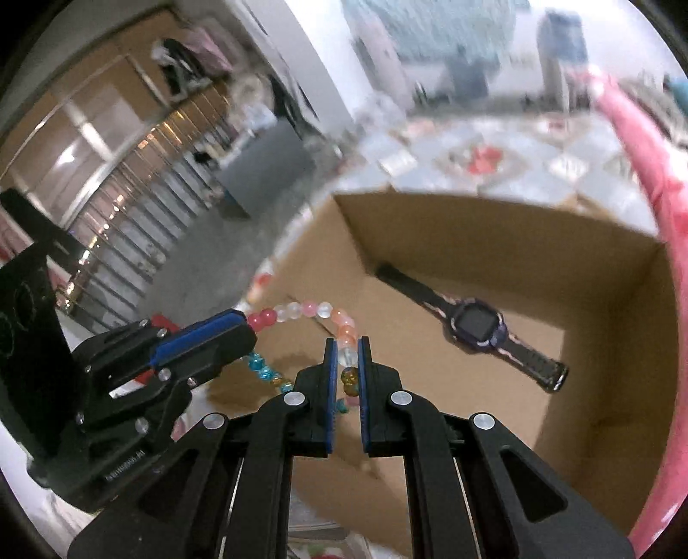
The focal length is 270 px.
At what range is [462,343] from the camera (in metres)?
0.20

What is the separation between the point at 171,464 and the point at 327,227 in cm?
22.1

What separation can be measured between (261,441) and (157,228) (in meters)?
2.46

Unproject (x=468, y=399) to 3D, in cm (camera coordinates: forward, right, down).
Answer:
(17.3, 8.9, 8.8)

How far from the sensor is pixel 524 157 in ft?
0.96

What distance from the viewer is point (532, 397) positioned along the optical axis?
0.491ft

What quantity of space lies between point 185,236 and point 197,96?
4.333 feet

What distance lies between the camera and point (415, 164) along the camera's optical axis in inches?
14.69

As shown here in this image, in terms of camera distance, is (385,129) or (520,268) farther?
(385,129)

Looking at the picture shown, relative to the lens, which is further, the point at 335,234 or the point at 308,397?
the point at 335,234

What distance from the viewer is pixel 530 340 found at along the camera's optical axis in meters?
0.17

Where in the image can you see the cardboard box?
(602,387)

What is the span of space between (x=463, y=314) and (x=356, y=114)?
170.7 cm

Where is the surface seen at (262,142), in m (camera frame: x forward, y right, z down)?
(1.264, -0.494, -0.787)

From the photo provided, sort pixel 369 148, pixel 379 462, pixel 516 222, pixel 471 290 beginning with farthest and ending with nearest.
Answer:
pixel 369 148, pixel 471 290, pixel 379 462, pixel 516 222

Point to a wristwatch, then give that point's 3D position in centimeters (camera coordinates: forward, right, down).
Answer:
[477,327], at (19.1, 10.0, 3.5)

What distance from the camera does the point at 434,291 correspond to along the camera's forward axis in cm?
23.4

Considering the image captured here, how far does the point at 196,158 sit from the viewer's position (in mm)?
1562

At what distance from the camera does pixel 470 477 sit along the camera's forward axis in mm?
54
